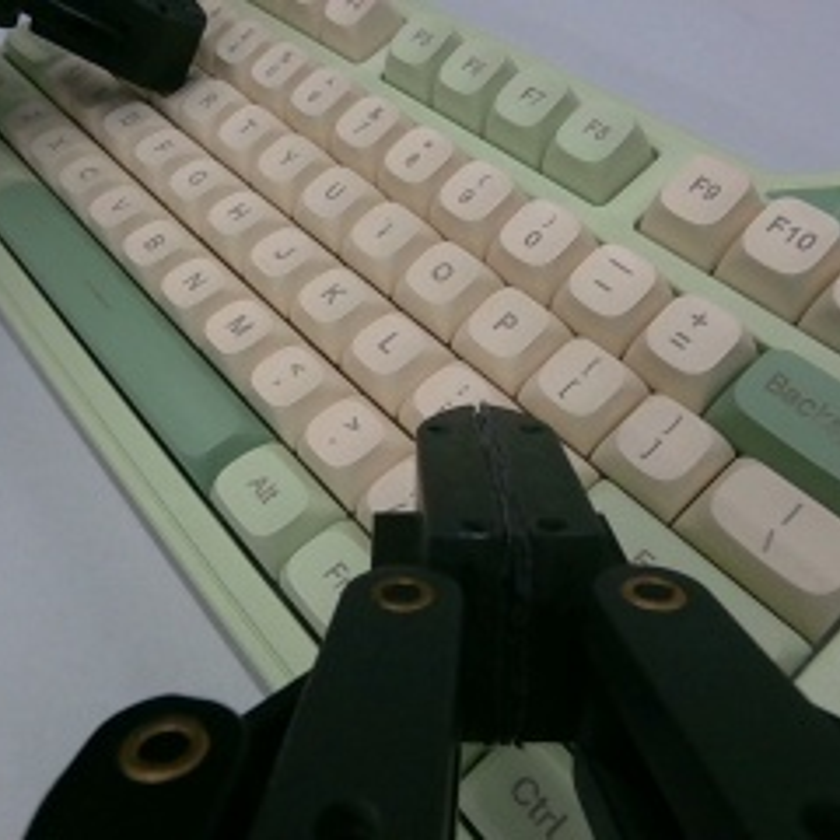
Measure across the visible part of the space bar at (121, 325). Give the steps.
Real size ≈ 1.7 cm
Edge pixels: (92, 353), (149, 301)
Size in the image = √((149 - 92)² + (353 - 301)²) = 77 px
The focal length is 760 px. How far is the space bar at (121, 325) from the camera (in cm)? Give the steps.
Depth = focal length · real size / size in the image = 760 · 1.7 / 77 = 16.8 cm
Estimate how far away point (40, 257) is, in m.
0.19
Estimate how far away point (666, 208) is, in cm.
15.1
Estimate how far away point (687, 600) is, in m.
0.07
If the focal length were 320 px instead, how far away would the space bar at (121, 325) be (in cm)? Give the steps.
Depth = focal length · real size / size in the image = 320 · 1.7 / 77 = 7.1 cm
